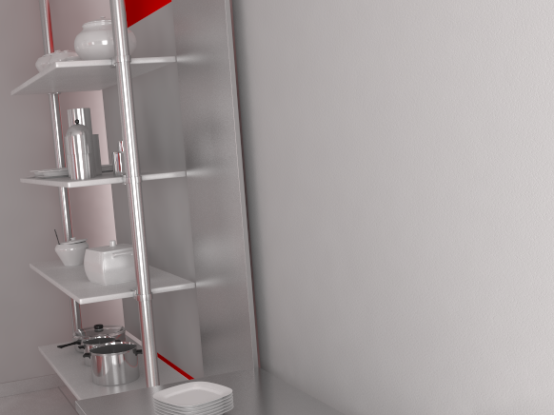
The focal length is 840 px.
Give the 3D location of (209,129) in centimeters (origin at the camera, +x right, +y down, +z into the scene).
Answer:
(-27, -31, 338)

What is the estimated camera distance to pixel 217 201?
3382mm

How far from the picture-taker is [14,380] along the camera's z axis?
544 cm

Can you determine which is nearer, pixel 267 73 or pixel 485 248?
pixel 485 248

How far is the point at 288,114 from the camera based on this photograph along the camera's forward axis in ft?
9.43

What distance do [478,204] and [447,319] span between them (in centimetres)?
33

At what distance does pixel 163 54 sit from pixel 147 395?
5.83 feet

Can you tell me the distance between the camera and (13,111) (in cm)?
537

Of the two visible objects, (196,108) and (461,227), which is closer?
(461,227)

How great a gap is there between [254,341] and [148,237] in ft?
5.19

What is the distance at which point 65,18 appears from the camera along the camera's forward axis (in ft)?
18.0

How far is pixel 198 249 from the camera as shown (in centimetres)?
366

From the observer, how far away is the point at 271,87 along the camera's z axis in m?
2.98

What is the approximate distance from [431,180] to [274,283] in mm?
1088

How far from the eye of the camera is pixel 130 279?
13.1ft

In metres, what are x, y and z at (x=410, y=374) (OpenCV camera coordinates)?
(0.37, 0.46, 2.36)

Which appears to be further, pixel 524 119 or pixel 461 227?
pixel 461 227

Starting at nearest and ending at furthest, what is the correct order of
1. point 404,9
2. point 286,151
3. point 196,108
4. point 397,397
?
1. point 404,9
2. point 397,397
3. point 286,151
4. point 196,108

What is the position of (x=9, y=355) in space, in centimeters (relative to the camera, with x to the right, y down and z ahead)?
(-177, 98, 542)

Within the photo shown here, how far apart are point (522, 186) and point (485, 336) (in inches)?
15.3

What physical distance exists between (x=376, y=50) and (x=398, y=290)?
66 cm

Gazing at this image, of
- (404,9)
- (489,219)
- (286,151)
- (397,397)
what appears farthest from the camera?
(286,151)

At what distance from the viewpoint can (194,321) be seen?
403 cm
